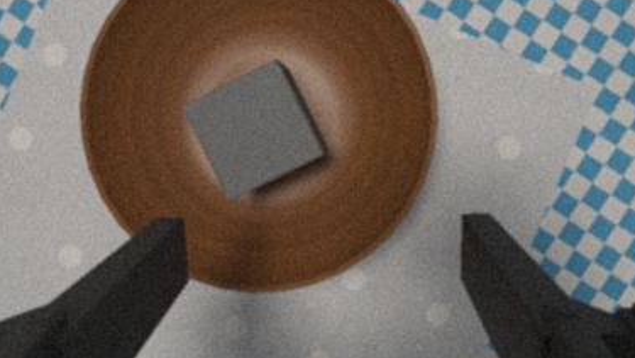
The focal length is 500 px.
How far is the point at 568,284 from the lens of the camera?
0.275 metres

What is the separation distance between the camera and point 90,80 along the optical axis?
0.239m

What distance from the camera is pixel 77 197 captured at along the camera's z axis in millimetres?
289

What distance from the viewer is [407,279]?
0.921 feet

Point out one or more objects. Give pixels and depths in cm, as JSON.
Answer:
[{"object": "block", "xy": [254, 128], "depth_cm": 22.5}, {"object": "bowl", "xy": [226, 36], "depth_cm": 26.7}]

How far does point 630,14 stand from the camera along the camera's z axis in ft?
0.839

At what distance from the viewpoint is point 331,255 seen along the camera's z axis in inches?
9.85

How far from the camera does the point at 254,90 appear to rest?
223mm

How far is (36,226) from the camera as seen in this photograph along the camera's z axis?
0.293 meters

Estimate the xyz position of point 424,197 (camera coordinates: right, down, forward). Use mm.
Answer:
(60, 10, 275)

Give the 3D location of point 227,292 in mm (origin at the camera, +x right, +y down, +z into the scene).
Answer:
(-49, 63, 289)
